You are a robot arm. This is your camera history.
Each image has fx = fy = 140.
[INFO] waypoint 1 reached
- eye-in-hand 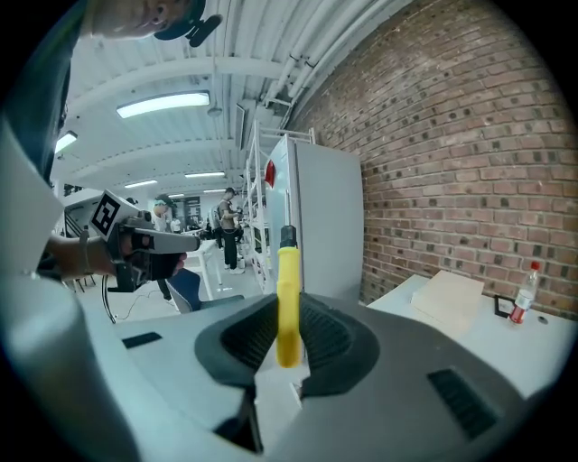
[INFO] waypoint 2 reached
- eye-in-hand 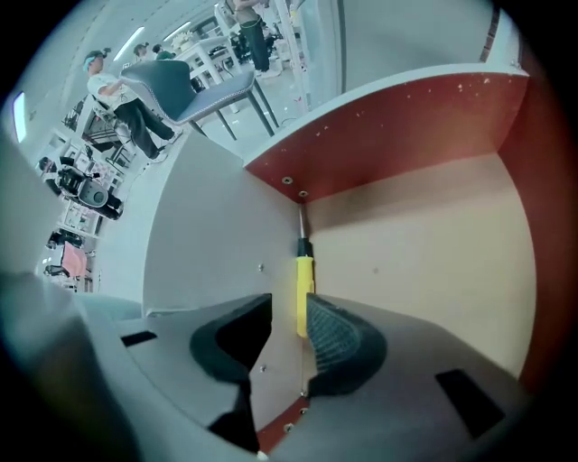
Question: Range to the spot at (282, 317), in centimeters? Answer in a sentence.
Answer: The z-distance from the camera to the spot at (282, 317) is 12.1 cm.

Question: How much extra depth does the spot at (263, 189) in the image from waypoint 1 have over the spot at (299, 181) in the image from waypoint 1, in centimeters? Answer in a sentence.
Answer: The camera's distance to the spot at (263, 189) in the image from waypoint 1 is greater than its distance to the spot at (299, 181) in the image from waypoint 1 by 95.9 cm.

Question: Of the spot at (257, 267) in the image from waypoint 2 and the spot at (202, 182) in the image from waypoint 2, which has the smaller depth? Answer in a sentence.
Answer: Comparing the spot at (257, 267) in the image from waypoint 2 with the spot at (202, 182) in the image from waypoint 2, the nearer to the camera is the spot at (202, 182) in the image from waypoint 2.

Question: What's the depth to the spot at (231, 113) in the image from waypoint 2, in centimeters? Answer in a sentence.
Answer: The spot at (231, 113) in the image from waypoint 2 lies at roughly 112.9 cm from the camera.

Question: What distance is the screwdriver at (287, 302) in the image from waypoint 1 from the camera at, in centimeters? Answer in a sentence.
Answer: The screwdriver at (287, 302) in the image from waypoint 1 has a depth from the camera of 10.6 cm.

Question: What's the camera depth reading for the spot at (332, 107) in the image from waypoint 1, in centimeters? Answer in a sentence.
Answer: Along the camera's viewing axis, the spot at (332, 107) in the image from waypoint 1 is 100.2 cm out.

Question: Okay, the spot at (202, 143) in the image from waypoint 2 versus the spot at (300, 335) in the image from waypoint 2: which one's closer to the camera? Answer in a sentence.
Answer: Of the two, the spot at (202, 143) in the image from waypoint 2 and the spot at (300, 335) in the image from waypoint 2, the one nearest the camera is the spot at (202, 143) in the image from waypoint 2.

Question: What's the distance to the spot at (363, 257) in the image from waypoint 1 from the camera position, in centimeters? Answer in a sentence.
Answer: The distance between the lens and the spot at (363, 257) in the image from waypoint 1 is 96.6 cm.

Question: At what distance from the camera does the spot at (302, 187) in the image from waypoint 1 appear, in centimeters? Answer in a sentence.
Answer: The distance between the camera and the spot at (302, 187) in the image from waypoint 1 comes out to 67.1 cm.

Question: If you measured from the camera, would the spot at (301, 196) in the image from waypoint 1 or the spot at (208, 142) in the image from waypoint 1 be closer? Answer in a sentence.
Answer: For the spot at (301, 196) in the image from waypoint 1 versus the spot at (208, 142) in the image from waypoint 1, closer to the camera is the spot at (301, 196) in the image from waypoint 1.

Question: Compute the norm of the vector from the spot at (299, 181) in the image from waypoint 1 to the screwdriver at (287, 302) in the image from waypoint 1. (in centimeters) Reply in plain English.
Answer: Straight-line distance, the spot at (299, 181) in the image from waypoint 1 to the screwdriver at (287, 302) in the image from waypoint 1: 63.4 cm.

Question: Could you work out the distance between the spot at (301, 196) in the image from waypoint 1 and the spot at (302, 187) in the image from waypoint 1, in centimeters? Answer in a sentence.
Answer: The spot at (301, 196) in the image from waypoint 1 and the spot at (302, 187) in the image from waypoint 1 sit about 4.9 cm from each other.

